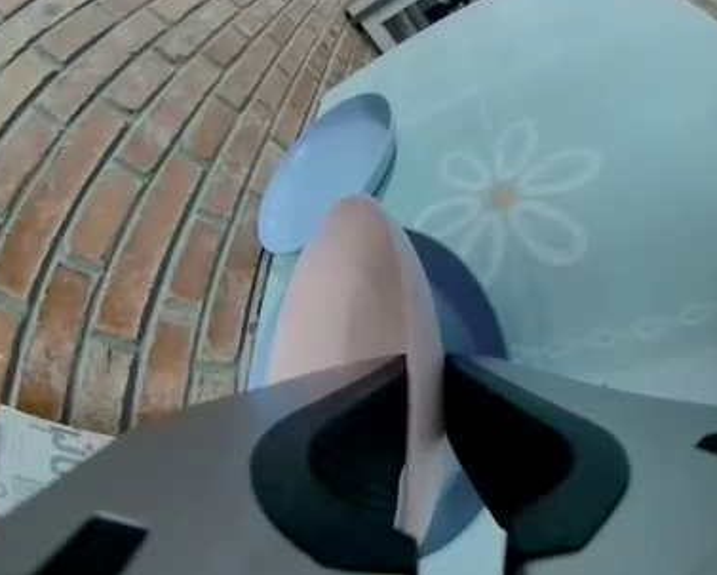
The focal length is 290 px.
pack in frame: No
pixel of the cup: Not found
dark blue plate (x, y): (x=466, y=290)
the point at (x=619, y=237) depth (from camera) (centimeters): 14
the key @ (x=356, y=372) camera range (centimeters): No key in this image
